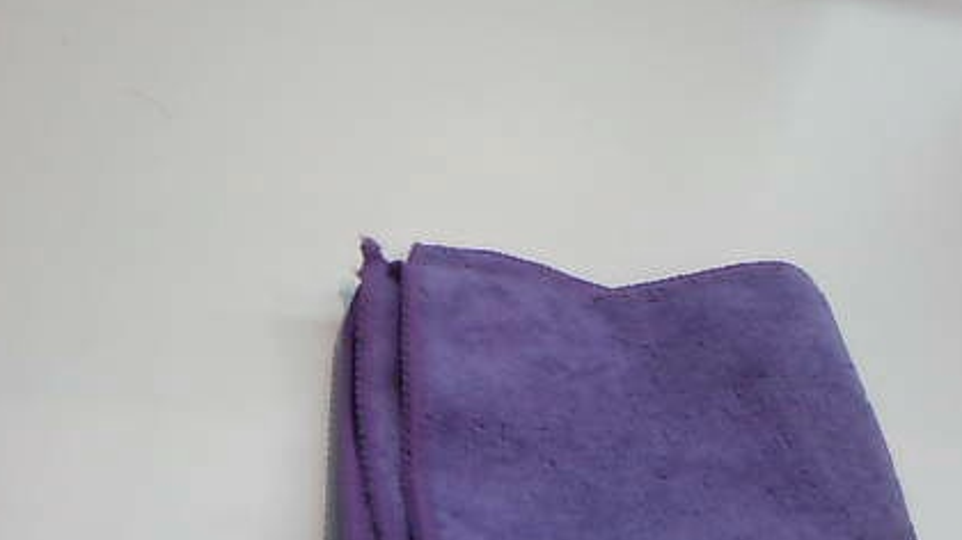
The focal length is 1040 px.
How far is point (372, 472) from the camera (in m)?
0.240
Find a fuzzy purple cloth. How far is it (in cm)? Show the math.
Pixel: (653, 506)
Edges: (332, 507), (918, 537)
Size in the image = √((918 - 332)² + (537 - 507)²) = 587 px
Physical size ≈ 14.2 cm
Depth = focal length × physical size / size in the image = 1040 × 14.2 / 587 = 25.2 cm
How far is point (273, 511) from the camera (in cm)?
24.3
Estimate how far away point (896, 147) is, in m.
0.496
